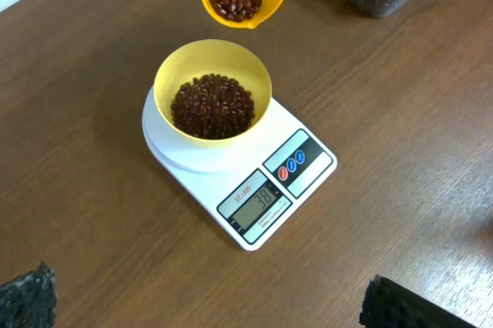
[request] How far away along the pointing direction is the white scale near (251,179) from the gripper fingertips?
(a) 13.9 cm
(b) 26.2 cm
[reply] b
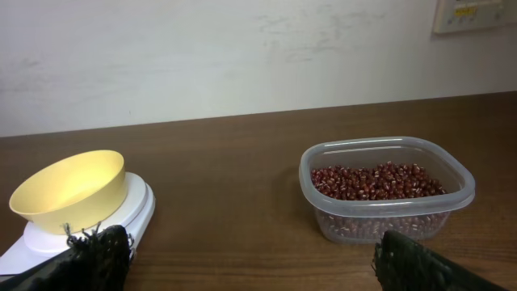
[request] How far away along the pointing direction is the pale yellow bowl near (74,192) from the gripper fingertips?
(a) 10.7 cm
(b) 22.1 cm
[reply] b
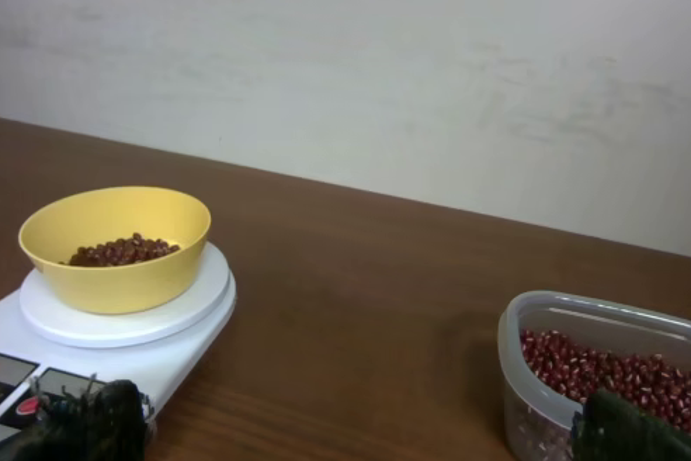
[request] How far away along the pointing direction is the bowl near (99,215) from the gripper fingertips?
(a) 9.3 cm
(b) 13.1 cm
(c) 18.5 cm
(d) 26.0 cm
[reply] d
